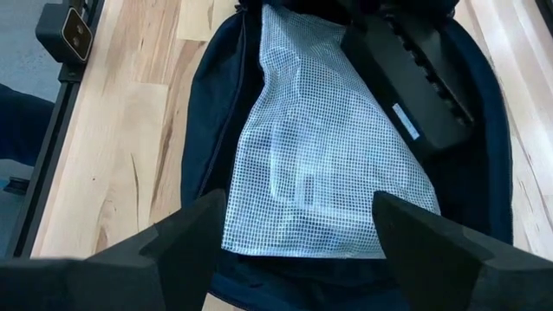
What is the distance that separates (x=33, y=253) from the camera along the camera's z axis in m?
0.254

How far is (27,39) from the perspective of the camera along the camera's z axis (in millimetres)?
1147

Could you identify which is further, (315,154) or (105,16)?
(105,16)

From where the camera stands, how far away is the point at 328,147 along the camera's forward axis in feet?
0.848

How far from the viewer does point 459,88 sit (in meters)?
0.270

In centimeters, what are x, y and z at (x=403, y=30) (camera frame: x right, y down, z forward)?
(13.2, -12.9, 29.1)

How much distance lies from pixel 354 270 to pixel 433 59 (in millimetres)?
221

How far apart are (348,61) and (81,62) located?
0.302 metres

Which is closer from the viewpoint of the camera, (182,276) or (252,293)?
(182,276)

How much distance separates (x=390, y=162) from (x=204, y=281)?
224mm

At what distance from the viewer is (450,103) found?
0.878 ft

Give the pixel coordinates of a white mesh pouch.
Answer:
(324, 165)

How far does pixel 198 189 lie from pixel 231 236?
1.99 inches

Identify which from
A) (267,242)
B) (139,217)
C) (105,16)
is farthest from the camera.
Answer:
(105,16)

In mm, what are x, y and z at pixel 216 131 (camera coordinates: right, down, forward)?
(-53, -21, 249)

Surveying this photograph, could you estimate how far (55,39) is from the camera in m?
0.284

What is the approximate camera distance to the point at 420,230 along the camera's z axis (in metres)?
0.077

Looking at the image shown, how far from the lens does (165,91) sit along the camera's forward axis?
0.334 metres
